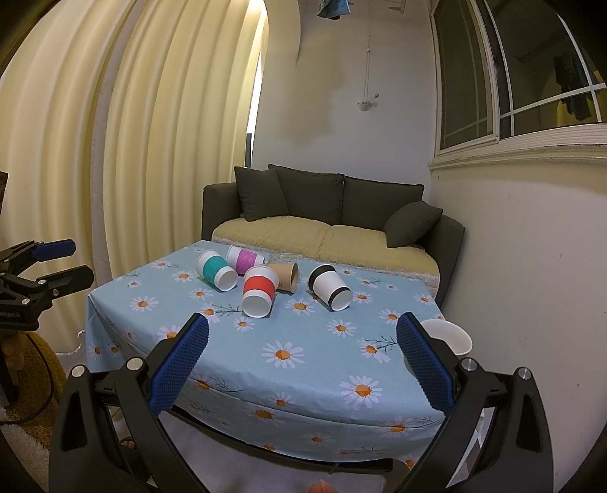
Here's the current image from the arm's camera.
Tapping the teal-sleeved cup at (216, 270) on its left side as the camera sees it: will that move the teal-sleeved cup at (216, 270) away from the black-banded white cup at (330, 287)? no
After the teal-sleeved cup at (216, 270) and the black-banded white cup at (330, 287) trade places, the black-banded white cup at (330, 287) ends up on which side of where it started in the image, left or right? left
